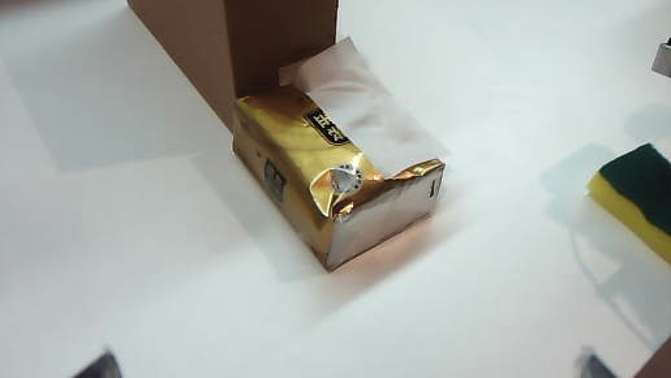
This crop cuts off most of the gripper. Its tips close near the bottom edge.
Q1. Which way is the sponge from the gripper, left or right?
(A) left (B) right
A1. B

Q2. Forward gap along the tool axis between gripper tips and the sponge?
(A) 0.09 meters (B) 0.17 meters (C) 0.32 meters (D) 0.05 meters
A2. C

